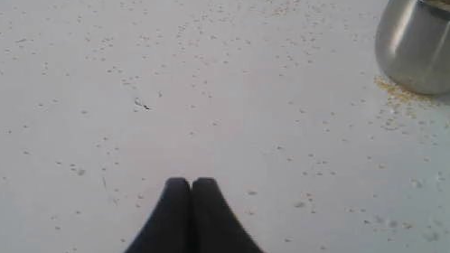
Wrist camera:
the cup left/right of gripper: right
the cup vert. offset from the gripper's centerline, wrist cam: up: 0.5 inches
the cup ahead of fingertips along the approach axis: 7.0 inches
